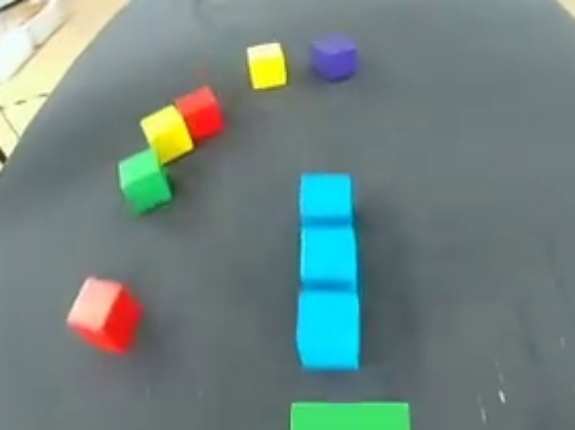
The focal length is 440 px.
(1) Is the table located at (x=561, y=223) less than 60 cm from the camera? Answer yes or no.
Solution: yes
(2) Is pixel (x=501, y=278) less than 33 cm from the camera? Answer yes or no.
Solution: yes
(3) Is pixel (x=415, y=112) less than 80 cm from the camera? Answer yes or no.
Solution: yes
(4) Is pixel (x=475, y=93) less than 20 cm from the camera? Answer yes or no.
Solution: no
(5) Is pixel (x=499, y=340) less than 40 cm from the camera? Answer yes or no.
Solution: yes
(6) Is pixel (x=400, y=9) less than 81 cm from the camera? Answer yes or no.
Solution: yes
